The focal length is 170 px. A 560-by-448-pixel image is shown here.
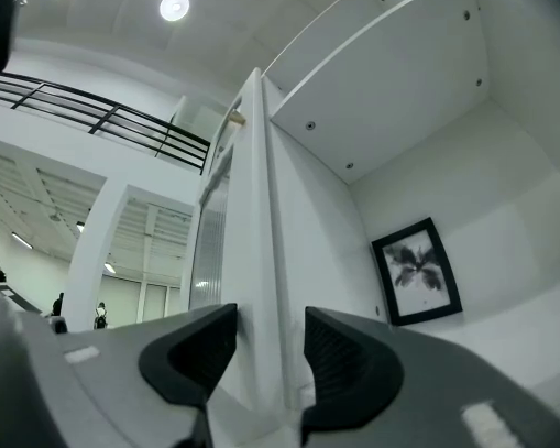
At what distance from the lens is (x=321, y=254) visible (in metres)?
0.168

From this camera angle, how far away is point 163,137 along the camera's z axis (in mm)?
1841

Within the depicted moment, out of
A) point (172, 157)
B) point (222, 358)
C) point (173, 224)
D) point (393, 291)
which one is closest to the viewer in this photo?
point (222, 358)

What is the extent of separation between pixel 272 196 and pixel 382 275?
23.9cm

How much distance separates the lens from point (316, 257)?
6.25 inches

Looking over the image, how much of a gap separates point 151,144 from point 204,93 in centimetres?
165.5

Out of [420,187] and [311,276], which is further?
[420,187]

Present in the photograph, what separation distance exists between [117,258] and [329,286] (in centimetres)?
449.2

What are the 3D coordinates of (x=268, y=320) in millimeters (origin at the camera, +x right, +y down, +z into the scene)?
(-6, 61, 95)

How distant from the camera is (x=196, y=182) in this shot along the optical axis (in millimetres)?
1701

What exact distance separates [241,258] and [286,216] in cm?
5.9

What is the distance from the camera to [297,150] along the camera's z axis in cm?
24.4

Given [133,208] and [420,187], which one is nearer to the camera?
[420,187]

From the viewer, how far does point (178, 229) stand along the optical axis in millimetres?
2229

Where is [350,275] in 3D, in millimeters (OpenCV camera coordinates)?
(88, 64, 193)

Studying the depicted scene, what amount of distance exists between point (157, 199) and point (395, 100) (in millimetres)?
1853

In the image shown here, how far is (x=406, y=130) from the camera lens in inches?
9.44

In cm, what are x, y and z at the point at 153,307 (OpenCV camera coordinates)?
(-438.1, 293.1, 448.9)

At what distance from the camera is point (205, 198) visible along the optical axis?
1.104 feet

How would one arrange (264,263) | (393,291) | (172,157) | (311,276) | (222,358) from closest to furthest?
1. (222,358)
2. (264,263)
3. (311,276)
4. (393,291)
5. (172,157)

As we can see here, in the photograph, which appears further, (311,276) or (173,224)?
(173,224)

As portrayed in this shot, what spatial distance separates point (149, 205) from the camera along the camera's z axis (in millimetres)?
1614

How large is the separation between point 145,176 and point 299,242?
1.814 meters
